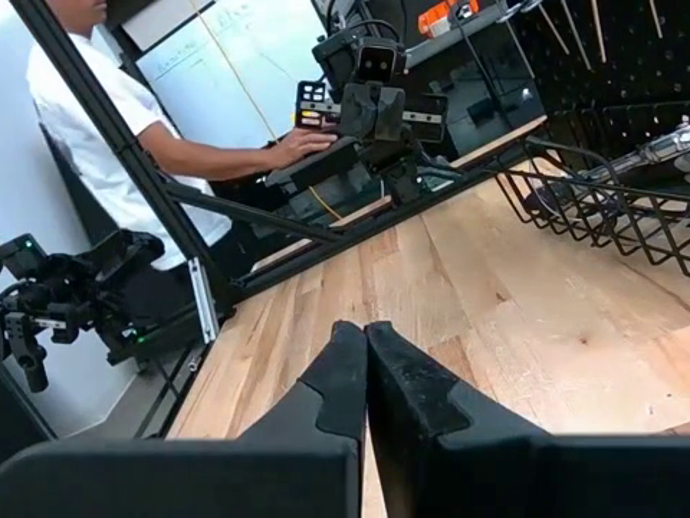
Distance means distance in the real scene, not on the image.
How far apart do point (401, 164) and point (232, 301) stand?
14.84 inches

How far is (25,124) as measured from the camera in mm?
2841

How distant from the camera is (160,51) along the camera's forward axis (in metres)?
3.072

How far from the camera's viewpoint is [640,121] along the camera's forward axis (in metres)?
0.409

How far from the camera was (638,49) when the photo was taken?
1.211ft

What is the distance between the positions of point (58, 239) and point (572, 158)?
3.083 m

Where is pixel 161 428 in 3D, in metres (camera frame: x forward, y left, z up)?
(0.545, 0.221, -0.203)

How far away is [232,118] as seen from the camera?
314.2cm

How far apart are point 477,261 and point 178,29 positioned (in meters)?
3.219

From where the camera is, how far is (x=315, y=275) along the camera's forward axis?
743 millimetres

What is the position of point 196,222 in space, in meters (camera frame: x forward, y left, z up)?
(0.806, 0.263, 0.065)

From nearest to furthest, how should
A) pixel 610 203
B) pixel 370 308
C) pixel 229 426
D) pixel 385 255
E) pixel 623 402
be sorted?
pixel 623 402 < pixel 610 203 < pixel 229 426 < pixel 370 308 < pixel 385 255

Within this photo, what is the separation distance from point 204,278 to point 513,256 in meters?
0.508

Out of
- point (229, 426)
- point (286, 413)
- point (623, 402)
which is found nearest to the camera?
point (286, 413)

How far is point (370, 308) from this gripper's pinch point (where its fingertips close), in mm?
443

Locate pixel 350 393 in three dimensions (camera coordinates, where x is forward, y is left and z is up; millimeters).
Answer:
(69, -1, -20)

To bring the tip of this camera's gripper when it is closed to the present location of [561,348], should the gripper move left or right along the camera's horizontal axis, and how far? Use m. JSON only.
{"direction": "right", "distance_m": 0.153}

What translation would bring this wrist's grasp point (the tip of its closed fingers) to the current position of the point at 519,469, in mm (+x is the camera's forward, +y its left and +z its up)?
(-71, -10, 1)

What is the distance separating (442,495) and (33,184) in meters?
3.386

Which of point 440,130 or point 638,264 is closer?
point 638,264

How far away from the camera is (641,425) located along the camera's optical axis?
26.6 cm

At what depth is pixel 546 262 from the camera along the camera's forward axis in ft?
1.478

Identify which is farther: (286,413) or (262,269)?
(262,269)

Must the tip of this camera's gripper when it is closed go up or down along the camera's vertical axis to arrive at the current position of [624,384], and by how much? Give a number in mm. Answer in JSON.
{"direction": "down", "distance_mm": 59}

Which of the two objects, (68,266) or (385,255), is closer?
(385,255)

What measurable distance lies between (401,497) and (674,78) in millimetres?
407

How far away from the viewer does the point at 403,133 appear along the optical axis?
1.982 ft
